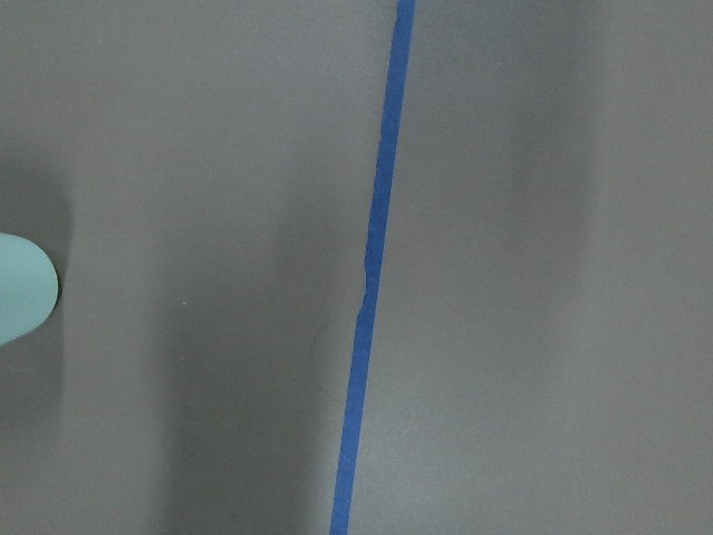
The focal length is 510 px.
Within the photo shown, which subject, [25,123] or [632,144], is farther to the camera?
[25,123]

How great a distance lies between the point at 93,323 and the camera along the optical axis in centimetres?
29.9

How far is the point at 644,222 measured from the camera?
27.7cm

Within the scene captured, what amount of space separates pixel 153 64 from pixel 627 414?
32.8 centimetres

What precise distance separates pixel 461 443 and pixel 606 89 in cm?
20.8

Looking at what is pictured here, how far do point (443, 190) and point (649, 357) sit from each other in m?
0.14

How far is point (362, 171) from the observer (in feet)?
0.93

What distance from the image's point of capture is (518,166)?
0.28 m

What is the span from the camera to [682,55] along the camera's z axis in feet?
0.89

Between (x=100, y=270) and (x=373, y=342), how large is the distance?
162 mm

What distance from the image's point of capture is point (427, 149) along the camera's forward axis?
281 mm

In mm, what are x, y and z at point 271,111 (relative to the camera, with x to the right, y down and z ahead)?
(-47, -87, 286)

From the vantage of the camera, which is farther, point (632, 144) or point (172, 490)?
point (172, 490)

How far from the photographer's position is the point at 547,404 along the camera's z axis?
0.937ft

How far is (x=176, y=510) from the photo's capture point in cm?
30.3

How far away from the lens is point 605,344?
28.2 centimetres

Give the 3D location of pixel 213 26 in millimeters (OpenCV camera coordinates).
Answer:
(-79, -134, 285)

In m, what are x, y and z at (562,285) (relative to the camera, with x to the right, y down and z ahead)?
(0.113, 0.010, 0.281)

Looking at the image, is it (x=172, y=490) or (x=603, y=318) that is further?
(x=172, y=490)

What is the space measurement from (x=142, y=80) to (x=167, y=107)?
0.069 ft

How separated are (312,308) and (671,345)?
0.20 meters
